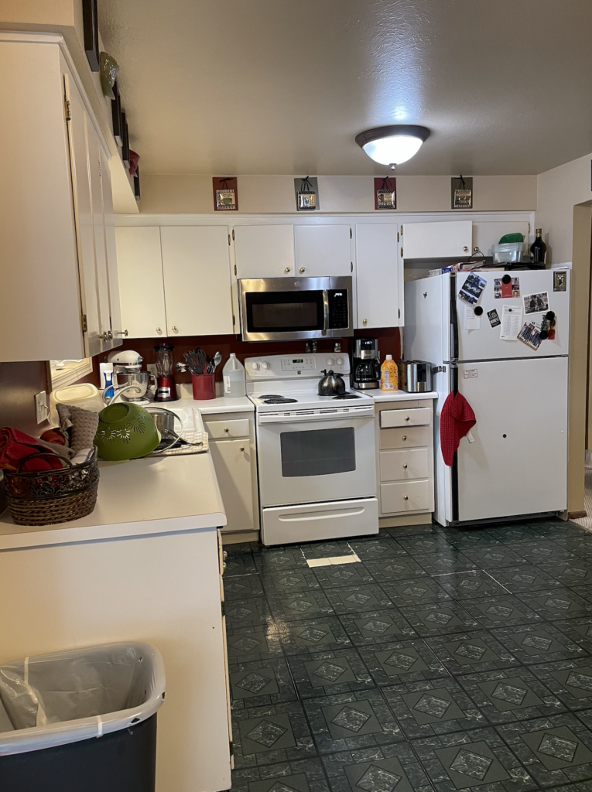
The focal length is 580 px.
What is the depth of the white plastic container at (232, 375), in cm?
400.4
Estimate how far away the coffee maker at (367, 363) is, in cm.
416.0
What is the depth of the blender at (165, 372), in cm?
394.1
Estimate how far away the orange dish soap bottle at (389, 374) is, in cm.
405.5
